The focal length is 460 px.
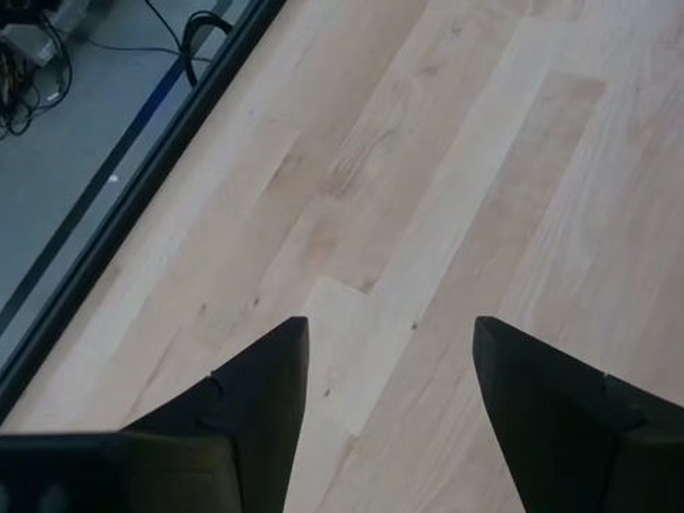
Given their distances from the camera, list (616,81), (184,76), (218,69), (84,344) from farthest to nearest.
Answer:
(184,76) > (218,69) > (84,344) > (616,81)

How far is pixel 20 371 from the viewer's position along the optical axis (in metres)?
0.43

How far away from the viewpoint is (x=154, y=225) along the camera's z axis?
0.46 m

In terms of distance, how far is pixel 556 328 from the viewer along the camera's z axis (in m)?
0.33

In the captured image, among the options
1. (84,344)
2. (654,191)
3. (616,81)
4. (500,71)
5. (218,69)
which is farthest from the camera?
(218,69)

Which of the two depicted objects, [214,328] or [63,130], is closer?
[214,328]

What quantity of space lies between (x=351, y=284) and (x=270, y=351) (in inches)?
11.69

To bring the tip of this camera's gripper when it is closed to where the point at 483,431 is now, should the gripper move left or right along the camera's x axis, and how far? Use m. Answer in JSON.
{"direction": "right", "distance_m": 0.086}

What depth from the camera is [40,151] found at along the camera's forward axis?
73.40 inches

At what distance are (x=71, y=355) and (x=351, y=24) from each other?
428 millimetres

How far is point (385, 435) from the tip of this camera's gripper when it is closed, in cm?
25.1

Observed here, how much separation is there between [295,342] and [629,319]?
1.007 feet

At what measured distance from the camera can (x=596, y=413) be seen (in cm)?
6.1

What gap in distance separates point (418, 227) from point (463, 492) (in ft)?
0.65

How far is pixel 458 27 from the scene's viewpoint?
17.33 inches

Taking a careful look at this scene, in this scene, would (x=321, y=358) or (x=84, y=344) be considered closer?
(x=321, y=358)

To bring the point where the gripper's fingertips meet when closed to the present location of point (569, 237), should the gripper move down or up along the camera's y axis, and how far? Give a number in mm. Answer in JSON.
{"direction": "up", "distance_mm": 35}

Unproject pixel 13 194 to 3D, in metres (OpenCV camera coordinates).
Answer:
(-1.289, -0.243, 1.827)

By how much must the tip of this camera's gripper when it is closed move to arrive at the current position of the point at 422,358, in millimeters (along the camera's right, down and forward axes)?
(48, 57, 236)

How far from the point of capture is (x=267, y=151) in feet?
1.48

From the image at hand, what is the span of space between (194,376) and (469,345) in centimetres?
22.9

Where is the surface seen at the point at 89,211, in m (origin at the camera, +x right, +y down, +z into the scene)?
(-0.910, -0.161, 1.675)

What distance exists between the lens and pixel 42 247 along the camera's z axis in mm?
1686

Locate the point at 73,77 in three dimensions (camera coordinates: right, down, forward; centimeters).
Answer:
(-113.1, -75.3, 195.9)

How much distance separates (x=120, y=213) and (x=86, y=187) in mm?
1472

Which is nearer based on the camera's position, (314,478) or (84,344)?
(314,478)

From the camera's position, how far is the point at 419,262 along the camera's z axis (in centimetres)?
37.1
